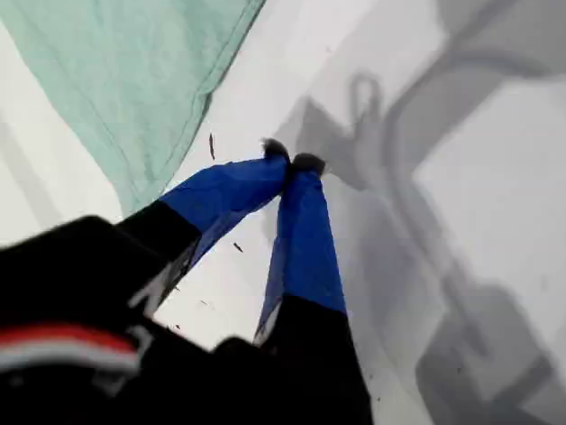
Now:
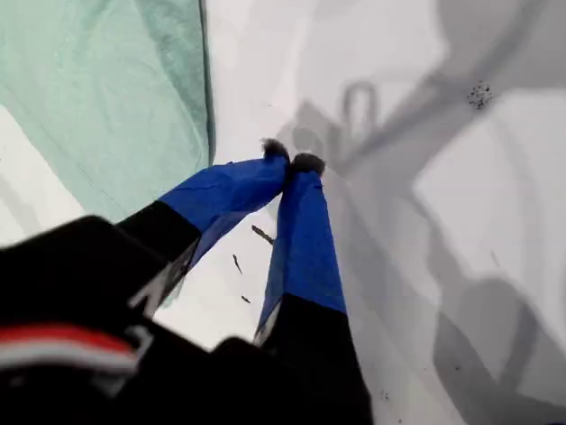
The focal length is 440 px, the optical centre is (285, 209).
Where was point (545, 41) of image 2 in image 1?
out of view
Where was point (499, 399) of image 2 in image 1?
[492, 409]
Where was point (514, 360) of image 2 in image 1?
[522, 383]
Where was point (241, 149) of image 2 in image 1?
[284, 100]
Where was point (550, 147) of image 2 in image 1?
out of view
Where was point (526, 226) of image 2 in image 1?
out of view
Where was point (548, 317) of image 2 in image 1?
out of view
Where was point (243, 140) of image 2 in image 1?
[290, 91]
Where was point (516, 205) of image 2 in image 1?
out of view
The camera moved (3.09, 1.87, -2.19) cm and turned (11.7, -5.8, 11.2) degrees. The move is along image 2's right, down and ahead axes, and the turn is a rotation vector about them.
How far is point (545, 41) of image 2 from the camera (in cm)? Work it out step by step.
Match in image 1: out of view, so can't triangulate
Depth by eye ≈ 10.8 cm
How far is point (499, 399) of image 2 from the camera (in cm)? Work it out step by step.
Match in image 1: (492, 409)
Lens distortion: small
Corrected for the turn = (492, 409) rotated by (-11.7, 5.8, -11.2) degrees = (631, 488)
Shift in x = 631 - 499 = 132 px
Pixels from centre = 631 - 285 = 346 px
Depth = (focal length × move right - pixels from centre × move ahead) / shift = (440 × 3.09 - 346 × (-2.19)) / 132 = (1359.6 - (-757.74)) / 132 = 2117.34 / 132 = 16.0 cm
